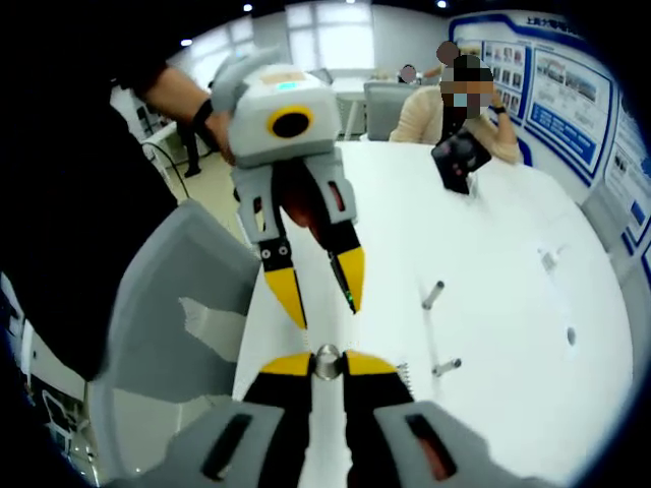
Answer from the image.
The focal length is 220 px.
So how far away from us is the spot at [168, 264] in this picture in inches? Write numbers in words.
nine inches
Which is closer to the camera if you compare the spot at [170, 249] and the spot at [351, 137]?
the spot at [170, 249]
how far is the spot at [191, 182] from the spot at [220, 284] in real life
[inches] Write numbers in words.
one hundred seven inches
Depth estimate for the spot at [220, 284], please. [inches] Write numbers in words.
twelve inches
